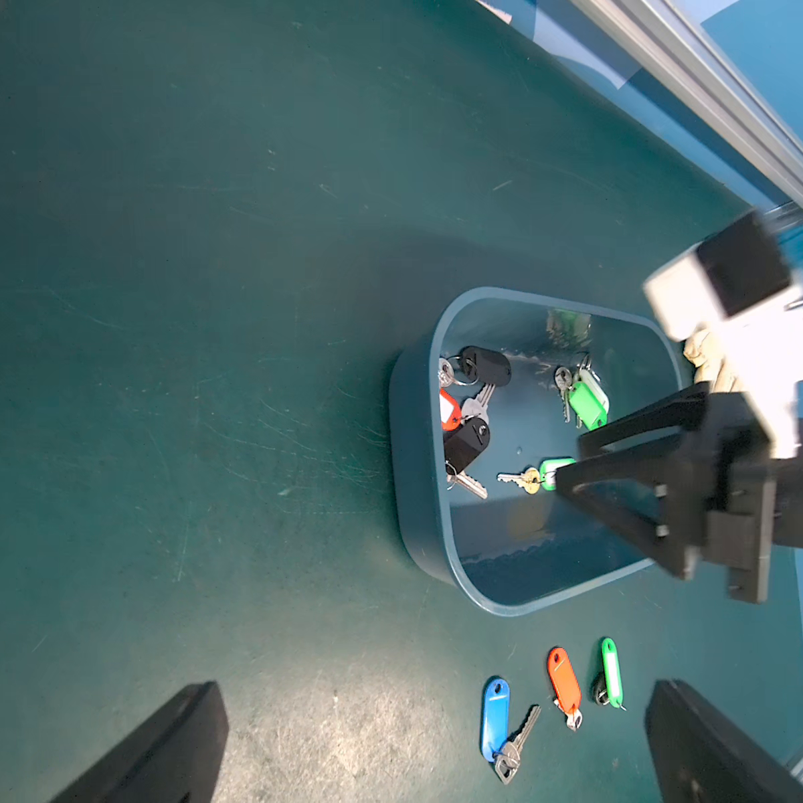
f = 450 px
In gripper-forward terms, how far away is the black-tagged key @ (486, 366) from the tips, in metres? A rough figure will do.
approximately 0.23 metres
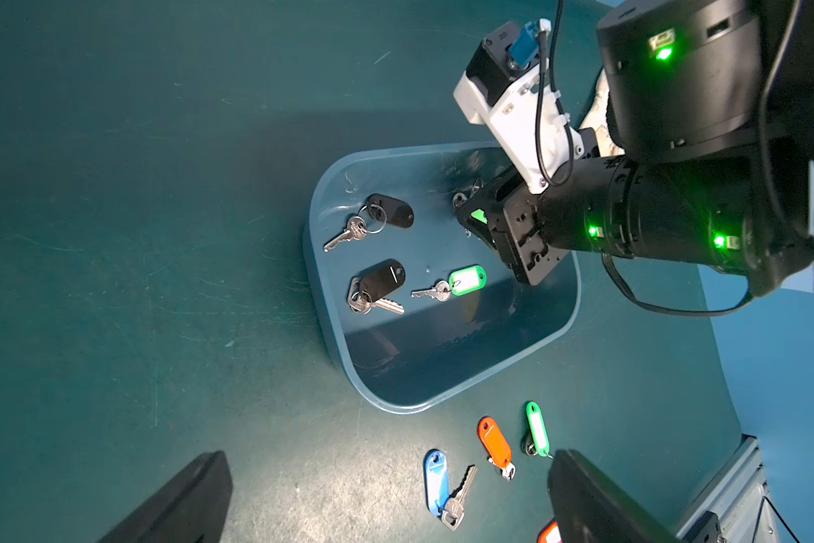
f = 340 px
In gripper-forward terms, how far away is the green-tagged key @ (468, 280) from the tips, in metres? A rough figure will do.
approximately 0.22 metres
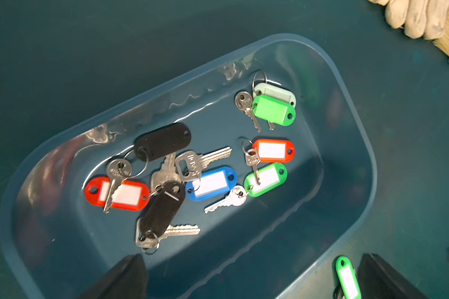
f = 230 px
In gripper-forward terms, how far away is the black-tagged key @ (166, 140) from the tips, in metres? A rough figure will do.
approximately 0.11 metres
